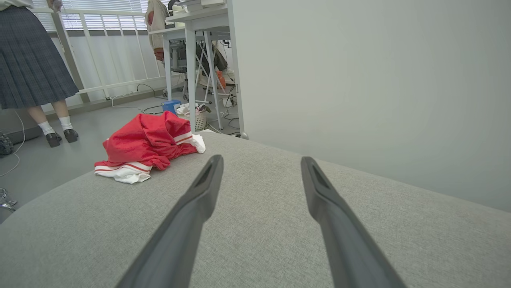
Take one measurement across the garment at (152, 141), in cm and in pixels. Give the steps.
True size ≈ 23.2 cm
Edges: (94, 169), (189, 124)
Size in the image = sqrt((189 - 94)^2 + (169 - 124)^2) = 105 px
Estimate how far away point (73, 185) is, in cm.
39.9
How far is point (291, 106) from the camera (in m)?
0.668
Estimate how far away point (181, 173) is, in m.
0.391
